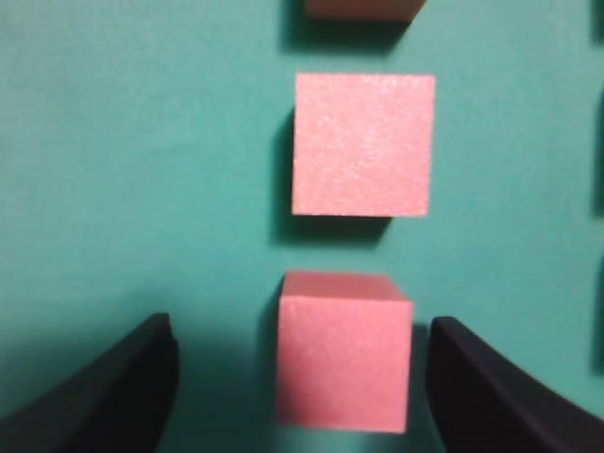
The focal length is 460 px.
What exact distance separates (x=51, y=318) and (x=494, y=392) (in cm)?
11.8

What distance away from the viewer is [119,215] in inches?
5.22

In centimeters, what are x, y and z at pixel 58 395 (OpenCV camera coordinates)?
(-4.1, 3.1, 7.9)

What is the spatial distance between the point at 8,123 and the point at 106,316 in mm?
61

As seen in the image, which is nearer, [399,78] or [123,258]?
[399,78]

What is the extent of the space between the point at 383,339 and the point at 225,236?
0.178ft

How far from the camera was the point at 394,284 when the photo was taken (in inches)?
4.80

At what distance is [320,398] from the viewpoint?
4.17 inches

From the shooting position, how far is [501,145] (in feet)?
0.431

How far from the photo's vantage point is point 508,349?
0.446ft

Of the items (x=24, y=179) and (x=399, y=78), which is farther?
(x=24, y=179)

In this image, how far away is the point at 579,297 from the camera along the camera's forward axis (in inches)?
5.31

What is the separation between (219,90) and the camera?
0.131m

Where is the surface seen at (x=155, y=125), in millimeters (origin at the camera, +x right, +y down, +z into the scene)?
(-42, -24, 131)

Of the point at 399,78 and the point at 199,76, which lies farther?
the point at 199,76

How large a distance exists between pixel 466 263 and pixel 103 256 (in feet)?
0.342

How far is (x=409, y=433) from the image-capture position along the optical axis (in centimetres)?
13.8

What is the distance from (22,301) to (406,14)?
13.3cm

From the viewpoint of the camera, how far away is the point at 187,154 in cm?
13.2

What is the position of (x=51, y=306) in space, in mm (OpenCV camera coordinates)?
(-72, 28, 134)

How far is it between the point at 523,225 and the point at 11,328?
0.150 m
